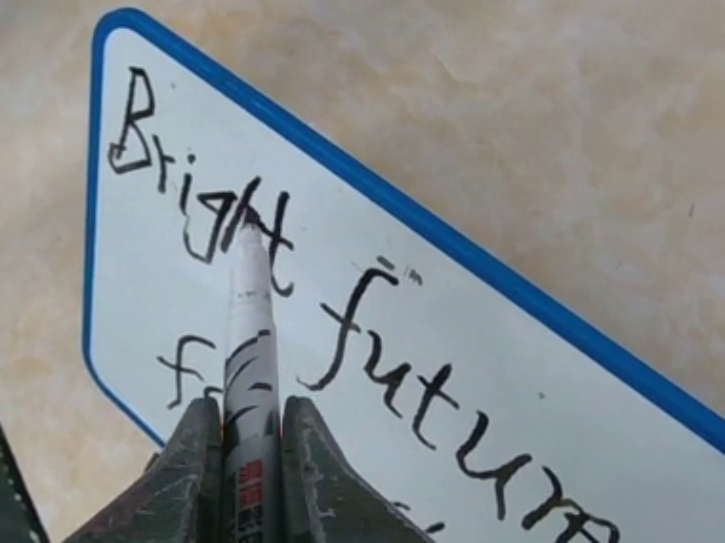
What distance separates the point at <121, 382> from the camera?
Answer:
Estimated at 38.6cm.
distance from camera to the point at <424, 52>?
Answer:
About 43.7cm from the camera.
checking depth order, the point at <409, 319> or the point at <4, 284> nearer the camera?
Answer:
The point at <409, 319> is nearer the lens.
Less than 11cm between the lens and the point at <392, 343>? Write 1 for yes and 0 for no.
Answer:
0
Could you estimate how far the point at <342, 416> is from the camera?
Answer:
Depth: 29.1cm.
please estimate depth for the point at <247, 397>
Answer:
About 14.0cm.
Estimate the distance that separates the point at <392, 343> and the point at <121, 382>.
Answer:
I get 18.2cm.
